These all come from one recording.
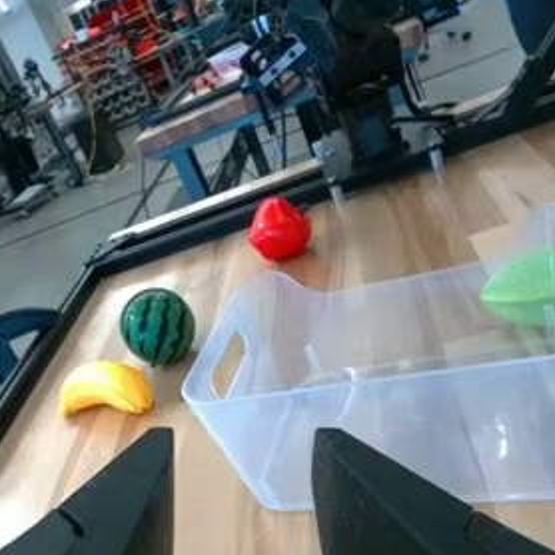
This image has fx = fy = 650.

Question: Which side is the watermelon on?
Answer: left

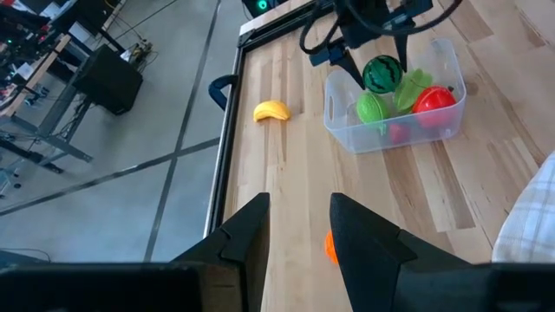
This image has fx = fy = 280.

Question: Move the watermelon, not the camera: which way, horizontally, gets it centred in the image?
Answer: left

